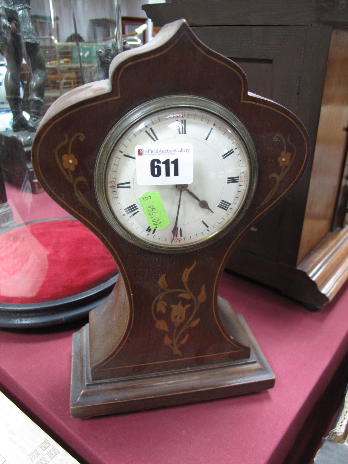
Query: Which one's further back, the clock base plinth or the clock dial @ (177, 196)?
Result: the clock base plinth
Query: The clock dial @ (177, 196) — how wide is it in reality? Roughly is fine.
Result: 102 mm
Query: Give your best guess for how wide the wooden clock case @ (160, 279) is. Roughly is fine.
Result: 156 mm
